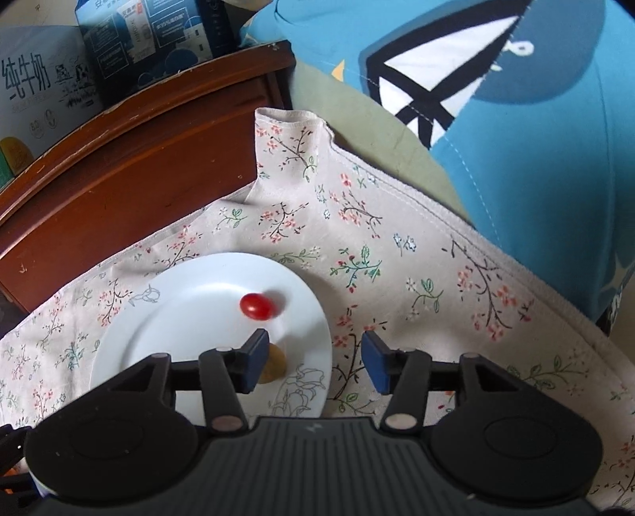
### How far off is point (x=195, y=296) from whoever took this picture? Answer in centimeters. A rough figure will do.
roughly 24 cm

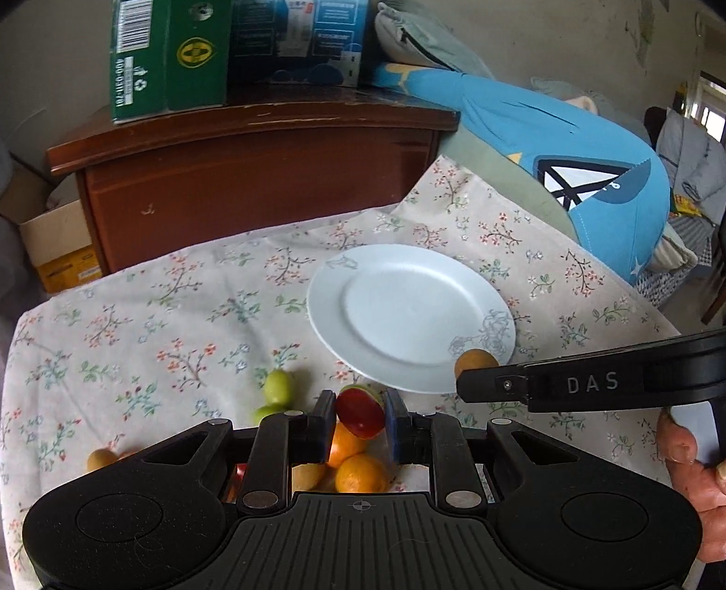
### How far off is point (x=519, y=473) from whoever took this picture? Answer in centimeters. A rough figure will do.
roughly 6 cm

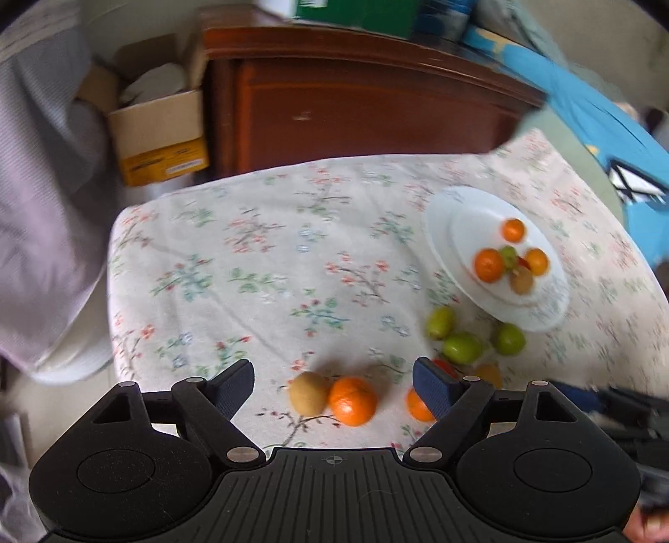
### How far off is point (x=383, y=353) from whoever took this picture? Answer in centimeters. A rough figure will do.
roughly 23 cm

